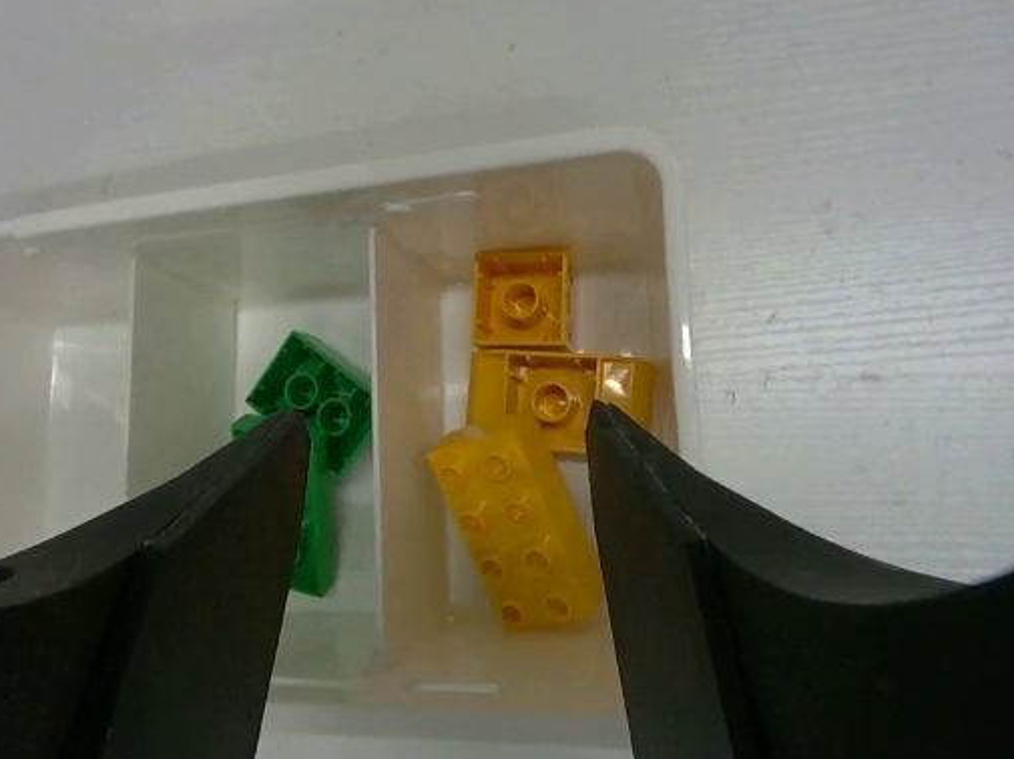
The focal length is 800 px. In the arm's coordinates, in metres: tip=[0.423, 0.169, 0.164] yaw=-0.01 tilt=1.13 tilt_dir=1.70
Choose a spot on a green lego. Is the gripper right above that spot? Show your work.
Green lego: at (306, 378)
Spot straight below the gripper: (557, 459)
Offset right in the picture: about -0.089 m
Offset up in the picture: about 0.031 m
Picture right, in the arm's axes = (cos(yaw), sin(yaw)) = (cos(-0.01), sin(-0.01)) = (1.000, -0.010)
Picture up, in the arm's axes = (-sin(yaw), cos(yaw)) = (0.010, 1.000)
Move = offset right * picture right + offset up * picture up = -0.089 * (1.000, -0.010) + 0.031 * (0.010, 1.000) = (-0.089, 0.032) m
Goal = tip + move = (0.423, 0.169) + (-0.089, 0.032) = (0.334, 0.201) m
Length of the move = sqrt((-0.089)^2 + 0.032^2) = 0.095 m
Lined up (within 0.02 m)? 0.095 >= 0.02, so no
